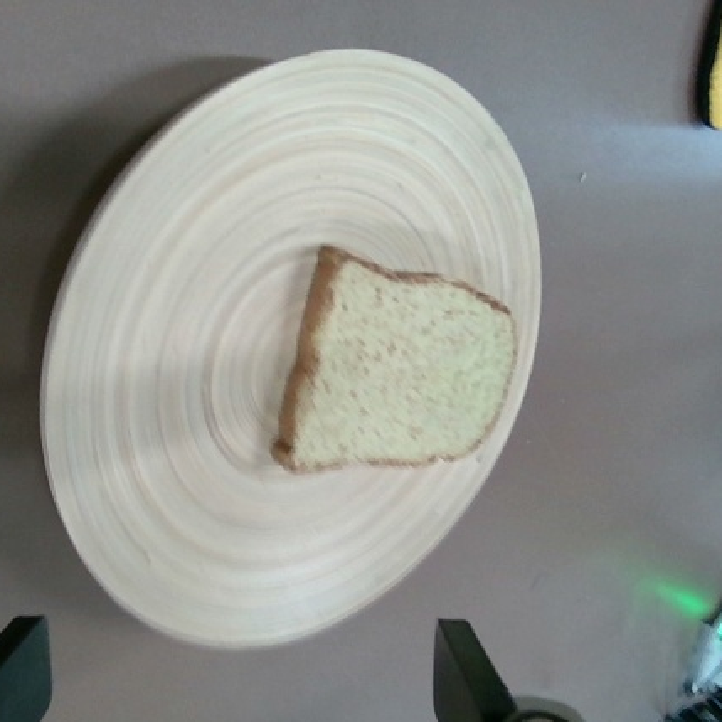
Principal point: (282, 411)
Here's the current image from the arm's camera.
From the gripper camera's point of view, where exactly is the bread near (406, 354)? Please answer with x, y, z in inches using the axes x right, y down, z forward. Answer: 2.7, -1.2, 14.3
